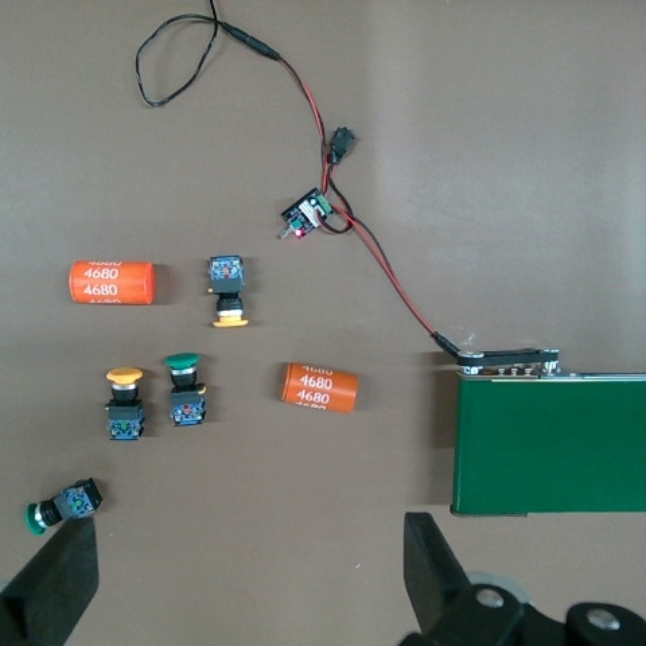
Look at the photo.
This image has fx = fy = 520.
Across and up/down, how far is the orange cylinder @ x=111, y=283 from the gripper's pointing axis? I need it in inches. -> It's 7.0 in left and 3.0 in up.
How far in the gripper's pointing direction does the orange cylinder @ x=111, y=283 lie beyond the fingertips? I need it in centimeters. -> The orange cylinder @ x=111, y=283 is 39.5 cm ahead.
